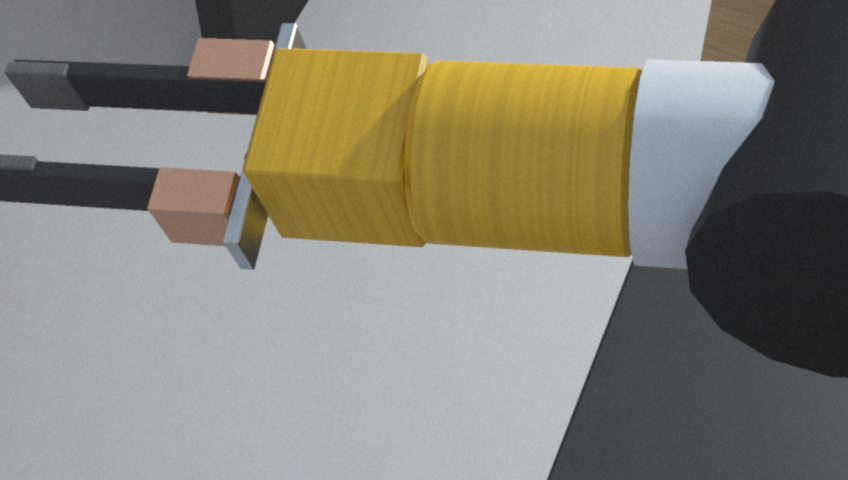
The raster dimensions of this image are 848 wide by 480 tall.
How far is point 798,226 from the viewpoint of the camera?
448 mm

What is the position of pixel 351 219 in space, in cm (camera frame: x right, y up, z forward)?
(-2.5, 0.7, 53.0)

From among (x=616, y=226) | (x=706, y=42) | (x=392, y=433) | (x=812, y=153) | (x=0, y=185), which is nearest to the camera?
(x=812, y=153)

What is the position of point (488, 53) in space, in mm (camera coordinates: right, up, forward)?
(96, 278, 2255)

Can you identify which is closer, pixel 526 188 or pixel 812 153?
pixel 812 153

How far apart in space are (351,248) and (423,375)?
224 millimetres

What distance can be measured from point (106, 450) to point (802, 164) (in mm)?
1524

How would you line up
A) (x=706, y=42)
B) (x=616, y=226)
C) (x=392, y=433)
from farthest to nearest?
(x=392, y=433) > (x=706, y=42) > (x=616, y=226)

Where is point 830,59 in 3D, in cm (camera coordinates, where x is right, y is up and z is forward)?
(12.6, 5.6, 46.9)

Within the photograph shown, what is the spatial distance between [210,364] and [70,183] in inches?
55.19

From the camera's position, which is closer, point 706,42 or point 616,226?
point 616,226

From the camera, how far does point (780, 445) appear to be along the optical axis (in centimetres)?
82.5

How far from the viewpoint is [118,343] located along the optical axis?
6.398 feet

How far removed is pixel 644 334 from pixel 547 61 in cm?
141.1

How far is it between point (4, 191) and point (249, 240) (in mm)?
103

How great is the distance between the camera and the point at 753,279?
474mm

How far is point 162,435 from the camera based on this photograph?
1867mm

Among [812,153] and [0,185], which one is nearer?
[812,153]

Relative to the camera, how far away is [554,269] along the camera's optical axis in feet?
6.60

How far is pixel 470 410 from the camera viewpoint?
1.88 m

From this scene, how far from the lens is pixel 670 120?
47.7 cm

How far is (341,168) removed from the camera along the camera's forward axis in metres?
0.51
